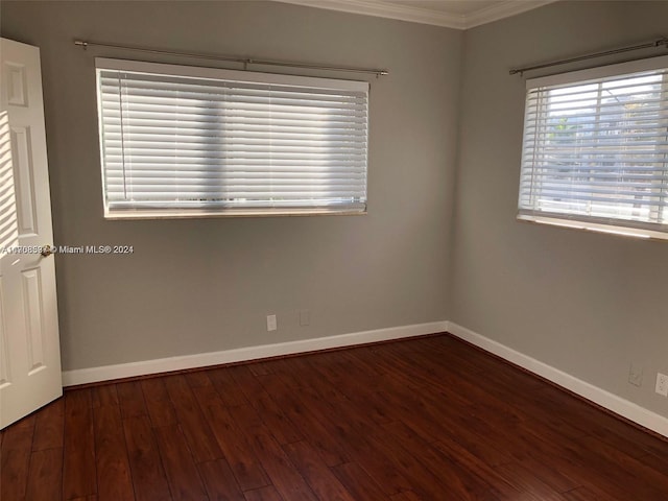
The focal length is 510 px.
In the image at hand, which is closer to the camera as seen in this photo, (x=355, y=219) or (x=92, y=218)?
(x=92, y=218)

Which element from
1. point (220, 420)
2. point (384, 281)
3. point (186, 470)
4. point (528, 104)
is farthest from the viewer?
point (384, 281)

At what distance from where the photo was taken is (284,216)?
379 cm

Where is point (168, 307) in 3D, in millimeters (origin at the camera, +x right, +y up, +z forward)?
(-1149, -395, 3537)

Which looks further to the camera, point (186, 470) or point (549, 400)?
point (549, 400)

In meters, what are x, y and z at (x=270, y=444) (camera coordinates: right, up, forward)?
(-0.34, -1.04, 2.72)

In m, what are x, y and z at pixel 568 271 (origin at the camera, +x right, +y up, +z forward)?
(1.56, -0.14, 3.38)

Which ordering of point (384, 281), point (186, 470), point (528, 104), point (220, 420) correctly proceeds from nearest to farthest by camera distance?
point (186, 470) < point (220, 420) < point (528, 104) < point (384, 281)

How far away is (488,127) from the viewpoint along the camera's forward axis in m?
3.98

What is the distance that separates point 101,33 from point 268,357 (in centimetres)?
245

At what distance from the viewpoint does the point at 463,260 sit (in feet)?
14.3

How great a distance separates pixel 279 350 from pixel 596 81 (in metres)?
2.83

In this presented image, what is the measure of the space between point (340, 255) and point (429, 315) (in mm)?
1063

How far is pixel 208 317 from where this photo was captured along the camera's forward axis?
12.0 feet

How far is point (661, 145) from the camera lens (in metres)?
2.80

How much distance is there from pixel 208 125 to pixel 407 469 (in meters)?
2.49

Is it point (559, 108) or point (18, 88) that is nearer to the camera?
point (18, 88)

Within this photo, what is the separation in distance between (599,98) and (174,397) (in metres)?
3.23

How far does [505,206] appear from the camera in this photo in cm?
387

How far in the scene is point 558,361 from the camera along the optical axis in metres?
3.50

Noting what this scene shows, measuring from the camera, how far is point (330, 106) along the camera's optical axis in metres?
3.86

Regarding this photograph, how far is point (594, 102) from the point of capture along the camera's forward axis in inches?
124

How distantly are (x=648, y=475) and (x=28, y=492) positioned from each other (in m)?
2.92
